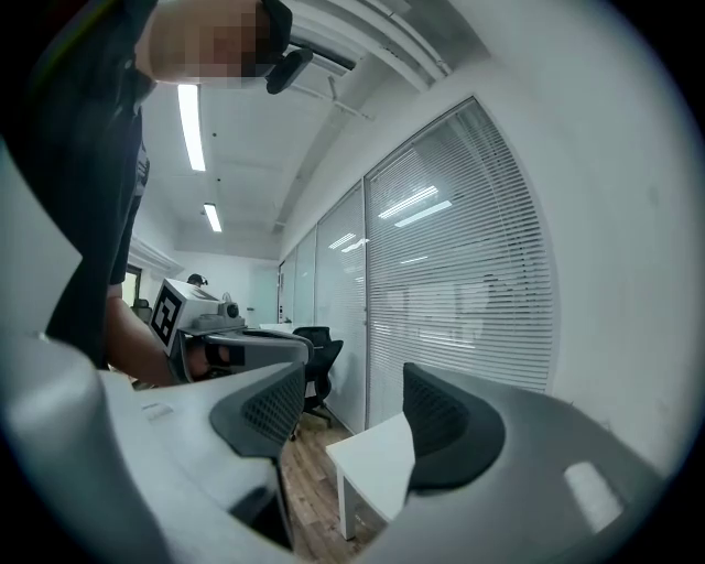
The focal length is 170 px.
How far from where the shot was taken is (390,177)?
1.189m

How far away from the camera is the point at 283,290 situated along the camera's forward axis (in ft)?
13.531

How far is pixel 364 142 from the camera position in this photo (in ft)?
4.792

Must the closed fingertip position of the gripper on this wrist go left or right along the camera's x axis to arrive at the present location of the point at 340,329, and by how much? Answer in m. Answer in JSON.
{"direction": "left", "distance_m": 0.118}

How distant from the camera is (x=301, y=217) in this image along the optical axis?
3043 mm

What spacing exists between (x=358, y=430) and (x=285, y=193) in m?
3.890

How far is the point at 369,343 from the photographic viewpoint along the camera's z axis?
4.078 ft

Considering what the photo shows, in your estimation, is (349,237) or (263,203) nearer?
(349,237)

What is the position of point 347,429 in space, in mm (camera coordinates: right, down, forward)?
(-61, 1464, 1332)

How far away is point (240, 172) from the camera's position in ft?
7.553

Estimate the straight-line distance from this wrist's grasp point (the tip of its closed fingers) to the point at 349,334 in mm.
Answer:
1408

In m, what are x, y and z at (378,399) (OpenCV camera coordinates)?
(0.188, 0.901, 1.111)

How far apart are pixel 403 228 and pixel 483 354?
86.2 centimetres

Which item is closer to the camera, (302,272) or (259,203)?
(302,272)

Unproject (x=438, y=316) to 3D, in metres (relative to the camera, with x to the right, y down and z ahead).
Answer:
(0.456, 0.190, 0.827)

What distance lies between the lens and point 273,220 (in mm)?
4062

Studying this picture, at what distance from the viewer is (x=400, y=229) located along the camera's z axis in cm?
109.0

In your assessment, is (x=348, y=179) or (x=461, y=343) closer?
(x=461, y=343)

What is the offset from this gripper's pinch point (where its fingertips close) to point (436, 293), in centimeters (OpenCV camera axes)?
(45.8, 1.4, 74.4)

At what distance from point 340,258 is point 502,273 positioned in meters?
1.366

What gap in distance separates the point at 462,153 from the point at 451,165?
0.099m

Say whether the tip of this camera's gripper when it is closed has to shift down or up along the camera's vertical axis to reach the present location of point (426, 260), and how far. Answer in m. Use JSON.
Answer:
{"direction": "up", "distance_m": 0.173}

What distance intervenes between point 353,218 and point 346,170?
2.309 ft

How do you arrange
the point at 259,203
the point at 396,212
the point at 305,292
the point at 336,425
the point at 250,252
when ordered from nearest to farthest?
1. the point at 396,212
2. the point at 336,425
3. the point at 305,292
4. the point at 259,203
5. the point at 250,252

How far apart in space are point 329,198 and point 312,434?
263.7cm

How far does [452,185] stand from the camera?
2.573ft

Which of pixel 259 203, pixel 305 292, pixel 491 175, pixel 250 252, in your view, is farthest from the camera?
pixel 250 252
